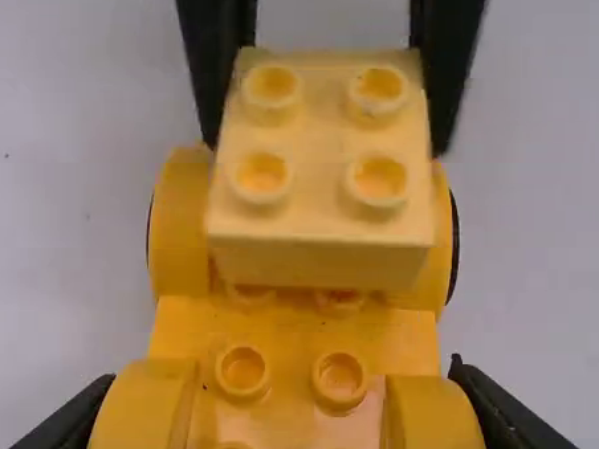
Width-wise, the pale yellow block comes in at thirty-two millimetres.
